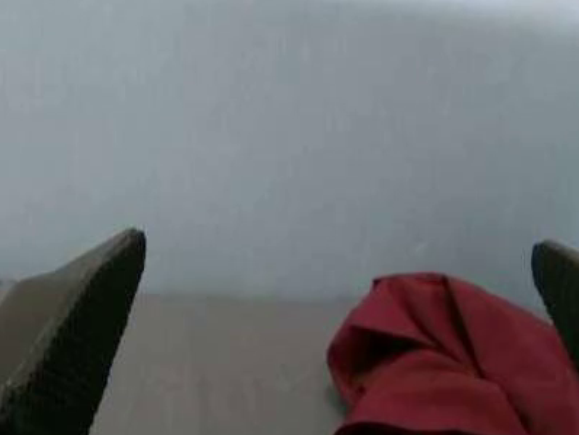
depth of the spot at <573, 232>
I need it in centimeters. 77 cm
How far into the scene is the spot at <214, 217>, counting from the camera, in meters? 0.72 m
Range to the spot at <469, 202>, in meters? 0.75 m
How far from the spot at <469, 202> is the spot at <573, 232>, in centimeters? 19 cm
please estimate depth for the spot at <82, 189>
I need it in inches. 27 in
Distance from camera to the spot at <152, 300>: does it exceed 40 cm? yes
